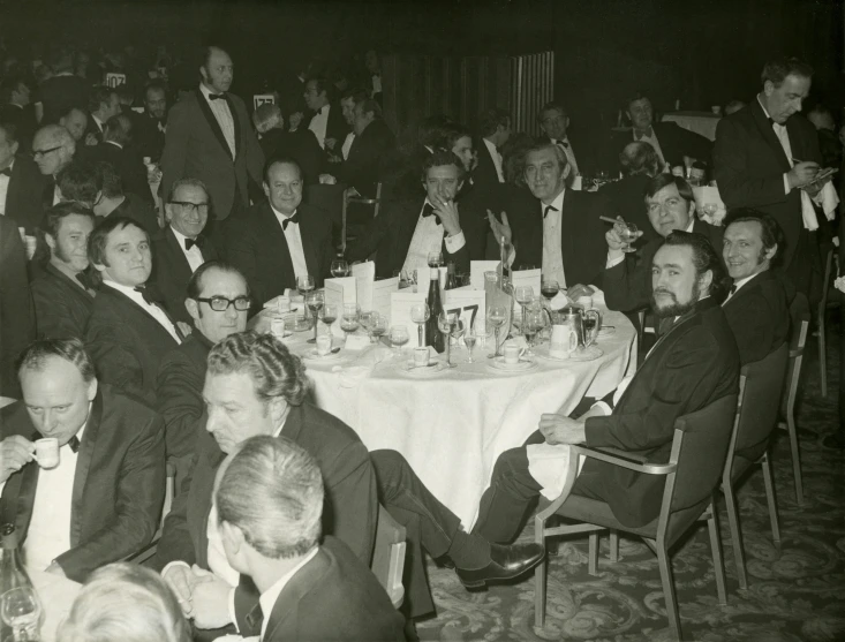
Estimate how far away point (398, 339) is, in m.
3.67
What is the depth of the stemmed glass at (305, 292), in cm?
431.2
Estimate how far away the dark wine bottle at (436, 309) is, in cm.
393.2
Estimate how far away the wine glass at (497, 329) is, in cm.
372.1
